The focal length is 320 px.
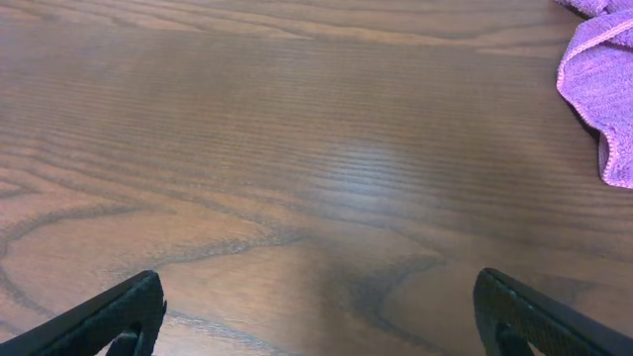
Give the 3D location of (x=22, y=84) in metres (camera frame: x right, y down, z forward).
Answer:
(-0.255, -0.081, 0.278)

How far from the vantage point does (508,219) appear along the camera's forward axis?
0.19 metres

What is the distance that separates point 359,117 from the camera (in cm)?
23.7

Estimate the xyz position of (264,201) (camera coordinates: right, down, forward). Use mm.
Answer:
(-32, 16, 209)

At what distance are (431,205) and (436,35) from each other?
0.16 meters

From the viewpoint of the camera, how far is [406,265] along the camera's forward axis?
0.18 metres

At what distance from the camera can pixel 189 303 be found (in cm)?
18.1

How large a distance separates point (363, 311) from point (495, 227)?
0.09 meters

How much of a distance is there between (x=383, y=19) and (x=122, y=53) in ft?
0.79

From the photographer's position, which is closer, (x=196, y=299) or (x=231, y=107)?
(x=196, y=299)

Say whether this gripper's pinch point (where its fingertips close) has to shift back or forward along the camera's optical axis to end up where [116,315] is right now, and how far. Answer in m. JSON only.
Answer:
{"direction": "back", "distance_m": 0.018}

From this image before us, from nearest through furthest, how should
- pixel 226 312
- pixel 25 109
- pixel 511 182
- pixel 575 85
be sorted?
1. pixel 226 312
2. pixel 511 182
3. pixel 575 85
4. pixel 25 109

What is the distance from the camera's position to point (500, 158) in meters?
0.21

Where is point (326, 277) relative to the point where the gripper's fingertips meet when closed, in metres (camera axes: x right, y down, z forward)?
(0.008, 0.023, 0.088)

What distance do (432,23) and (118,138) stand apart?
27.9cm

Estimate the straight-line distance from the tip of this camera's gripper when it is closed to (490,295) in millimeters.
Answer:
48

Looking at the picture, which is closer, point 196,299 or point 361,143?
point 196,299

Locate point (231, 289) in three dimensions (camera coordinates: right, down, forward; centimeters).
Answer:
(-4.7, 6.4, 18.3)

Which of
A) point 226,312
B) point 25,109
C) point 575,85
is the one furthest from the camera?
point 25,109

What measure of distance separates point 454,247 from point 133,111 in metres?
0.26

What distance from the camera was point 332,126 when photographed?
0.771 ft

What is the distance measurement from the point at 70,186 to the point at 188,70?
127mm

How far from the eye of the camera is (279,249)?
7.57 inches

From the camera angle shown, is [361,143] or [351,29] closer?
[361,143]

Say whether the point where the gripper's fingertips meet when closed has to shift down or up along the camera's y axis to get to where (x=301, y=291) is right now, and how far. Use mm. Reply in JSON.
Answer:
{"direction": "down", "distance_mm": 30}

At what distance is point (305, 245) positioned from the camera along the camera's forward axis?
19.2 centimetres

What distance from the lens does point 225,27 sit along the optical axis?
0.982 feet
